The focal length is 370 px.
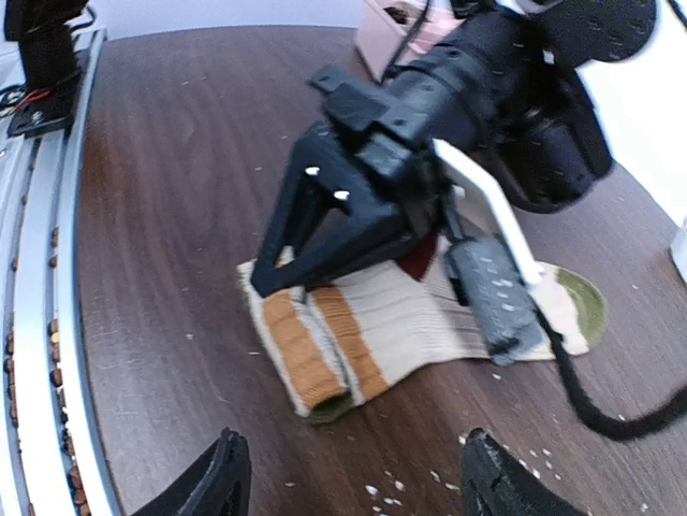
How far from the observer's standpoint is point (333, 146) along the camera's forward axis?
0.162 m

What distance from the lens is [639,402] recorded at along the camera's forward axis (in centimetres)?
19.1

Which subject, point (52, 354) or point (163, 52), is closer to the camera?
point (52, 354)

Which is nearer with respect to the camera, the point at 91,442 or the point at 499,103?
the point at 91,442

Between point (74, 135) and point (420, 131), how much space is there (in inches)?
11.45

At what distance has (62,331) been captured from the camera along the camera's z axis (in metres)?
0.146

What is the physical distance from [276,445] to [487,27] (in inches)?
8.99

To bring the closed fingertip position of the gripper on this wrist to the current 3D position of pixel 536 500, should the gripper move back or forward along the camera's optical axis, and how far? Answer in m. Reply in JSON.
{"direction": "back", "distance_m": 0.039}

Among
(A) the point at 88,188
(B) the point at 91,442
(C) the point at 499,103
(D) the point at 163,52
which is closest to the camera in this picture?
(B) the point at 91,442

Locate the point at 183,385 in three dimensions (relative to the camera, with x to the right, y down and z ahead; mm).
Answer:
(-77, 60, 149)

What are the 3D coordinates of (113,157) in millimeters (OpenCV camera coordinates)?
(-182, -76, 234)

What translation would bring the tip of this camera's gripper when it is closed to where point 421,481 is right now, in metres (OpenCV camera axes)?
(0.032, 0.049, 0.052)

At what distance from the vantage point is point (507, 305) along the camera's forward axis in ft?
0.414

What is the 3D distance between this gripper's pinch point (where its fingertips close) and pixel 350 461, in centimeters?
6.5

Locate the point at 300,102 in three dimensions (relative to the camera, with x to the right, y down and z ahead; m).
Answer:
(-0.048, -0.150, 0.334)

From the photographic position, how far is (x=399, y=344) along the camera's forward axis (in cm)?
18.4

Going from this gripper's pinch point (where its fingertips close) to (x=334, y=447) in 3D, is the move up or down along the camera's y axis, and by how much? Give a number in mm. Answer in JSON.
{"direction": "down", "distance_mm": 31}

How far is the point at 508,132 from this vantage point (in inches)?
7.39

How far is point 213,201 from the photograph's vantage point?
226mm

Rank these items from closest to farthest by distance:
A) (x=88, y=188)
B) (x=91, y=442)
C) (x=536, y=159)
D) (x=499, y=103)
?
(x=91, y=442), (x=499, y=103), (x=536, y=159), (x=88, y=188)

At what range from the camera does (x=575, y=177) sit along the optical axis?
18.7cm

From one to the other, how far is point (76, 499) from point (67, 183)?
0.684 feet

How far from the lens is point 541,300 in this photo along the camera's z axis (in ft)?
0.745

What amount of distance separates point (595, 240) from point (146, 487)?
1.295 feet

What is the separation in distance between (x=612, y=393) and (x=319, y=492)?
8.02 inches

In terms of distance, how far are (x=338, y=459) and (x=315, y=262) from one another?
0.089 m

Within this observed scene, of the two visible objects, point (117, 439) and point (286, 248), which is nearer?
point (117, 439)
